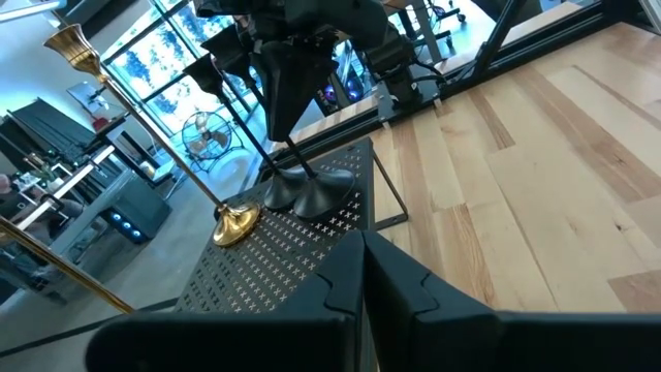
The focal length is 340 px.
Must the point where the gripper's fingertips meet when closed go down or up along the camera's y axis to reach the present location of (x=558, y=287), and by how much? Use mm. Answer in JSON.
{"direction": "down", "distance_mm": 71}

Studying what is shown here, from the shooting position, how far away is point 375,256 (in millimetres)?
84

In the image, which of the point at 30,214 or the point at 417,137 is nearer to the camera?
the point at 417,137

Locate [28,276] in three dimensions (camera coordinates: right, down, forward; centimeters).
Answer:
(-310.5, 88.3, 337.7)

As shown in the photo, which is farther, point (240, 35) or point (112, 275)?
point (112, 275)

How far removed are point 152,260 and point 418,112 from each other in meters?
3.001

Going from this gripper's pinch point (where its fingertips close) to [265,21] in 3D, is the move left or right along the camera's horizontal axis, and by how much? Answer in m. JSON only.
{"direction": "left", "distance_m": 0.063}

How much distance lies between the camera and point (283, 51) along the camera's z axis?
0.251m

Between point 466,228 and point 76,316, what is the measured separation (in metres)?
3.612

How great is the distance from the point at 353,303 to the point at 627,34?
720 millimetres

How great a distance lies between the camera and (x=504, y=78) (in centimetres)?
62.6

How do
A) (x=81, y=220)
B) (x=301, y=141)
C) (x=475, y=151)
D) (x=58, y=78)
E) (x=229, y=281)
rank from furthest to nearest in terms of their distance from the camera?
1. (x=58, y=78)
2. (x=81, y=220)
3. (x=301, y=141)
4. (x=475, y=151)
5. (x=229, y=281)

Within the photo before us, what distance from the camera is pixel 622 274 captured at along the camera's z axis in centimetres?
28.5

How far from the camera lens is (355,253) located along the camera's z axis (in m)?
0.084

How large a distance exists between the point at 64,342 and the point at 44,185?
153.0 centimetres

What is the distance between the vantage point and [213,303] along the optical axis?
312mm

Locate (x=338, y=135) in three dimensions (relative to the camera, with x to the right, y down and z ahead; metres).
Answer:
(0.013, -0.124, 0.772)

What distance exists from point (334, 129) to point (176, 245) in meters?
2.649

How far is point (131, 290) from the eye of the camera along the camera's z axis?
2.724 m

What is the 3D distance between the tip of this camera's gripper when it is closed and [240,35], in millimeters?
248

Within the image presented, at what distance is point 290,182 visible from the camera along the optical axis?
38.6 centimetres

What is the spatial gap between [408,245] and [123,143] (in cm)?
448.2

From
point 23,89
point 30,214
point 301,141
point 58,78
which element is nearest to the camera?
point 301,141

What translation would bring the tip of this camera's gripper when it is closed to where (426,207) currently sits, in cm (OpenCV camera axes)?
(12.3, 0.6, 36.6)

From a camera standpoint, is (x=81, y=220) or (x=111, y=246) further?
(x=111, y=246)

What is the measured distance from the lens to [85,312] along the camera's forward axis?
2861 millimetres

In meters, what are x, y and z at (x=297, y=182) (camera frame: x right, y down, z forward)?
(-0.040, -0.009, 0.385)
